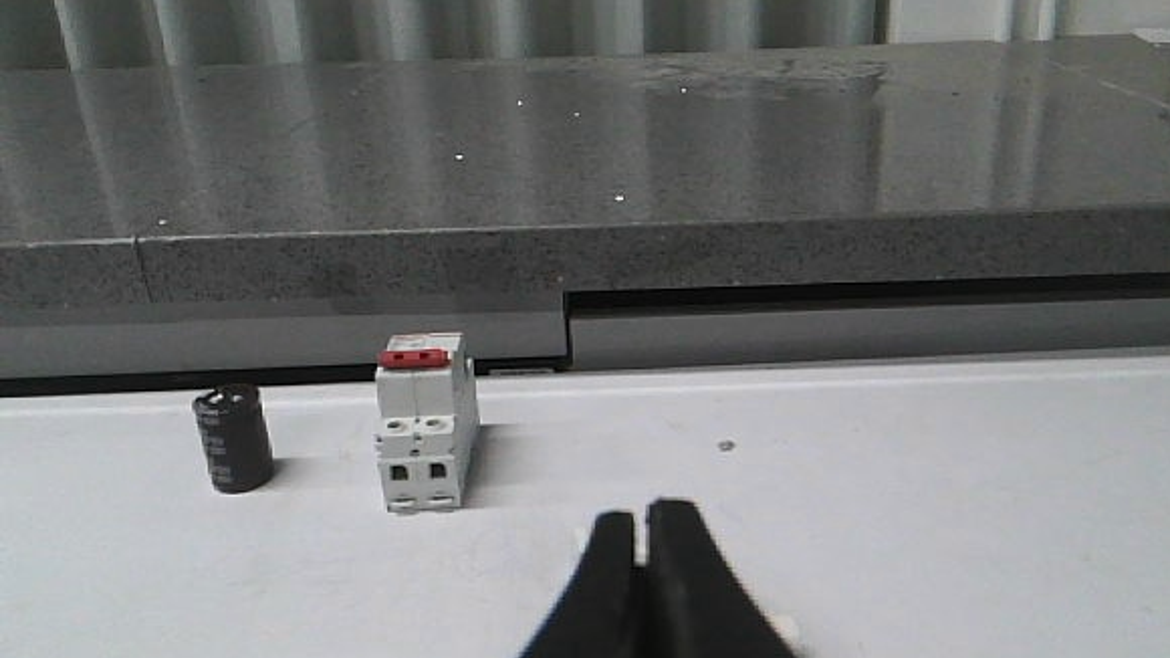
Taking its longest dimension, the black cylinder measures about 52 mm.
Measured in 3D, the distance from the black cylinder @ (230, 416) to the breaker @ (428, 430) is 97 mm.
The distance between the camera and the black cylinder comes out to 469 mm.
